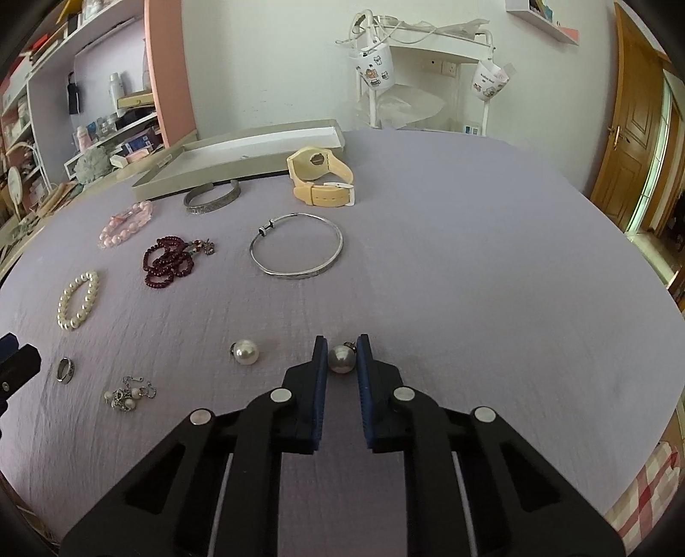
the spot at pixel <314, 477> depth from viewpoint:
8.7 centimeters
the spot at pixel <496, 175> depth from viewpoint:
29.9 centimeters
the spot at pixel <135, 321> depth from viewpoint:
14.2 centimeters
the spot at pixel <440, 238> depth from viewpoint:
19.5 centimeters
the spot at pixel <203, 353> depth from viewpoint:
12.9 centimeters
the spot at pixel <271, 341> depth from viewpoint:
13.5 centimeters
